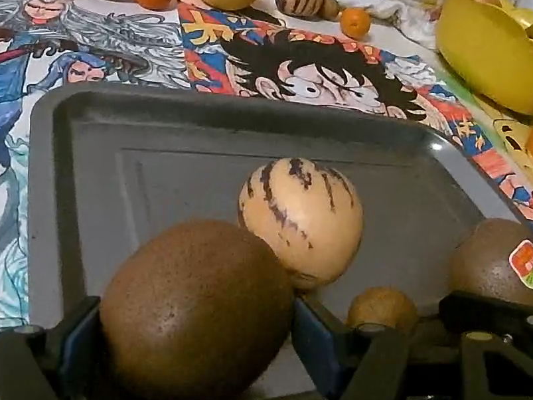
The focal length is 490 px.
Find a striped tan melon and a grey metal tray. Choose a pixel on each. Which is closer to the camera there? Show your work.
Striped tan melon: pixel (301, 222), depth ~ 18.6 cm
Grey metal tray: pixel (328, 139), depth ~ 31.8 cm
Depths: 18.6 < 31.8
Closer: striped tan melon
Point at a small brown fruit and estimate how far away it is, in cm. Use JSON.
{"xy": [382, 309], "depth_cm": 18.3}
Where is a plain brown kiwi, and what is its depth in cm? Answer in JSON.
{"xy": [195, 311], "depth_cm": 11.7}
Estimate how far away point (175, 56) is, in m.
0.34
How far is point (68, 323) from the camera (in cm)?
12.0
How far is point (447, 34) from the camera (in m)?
0.48
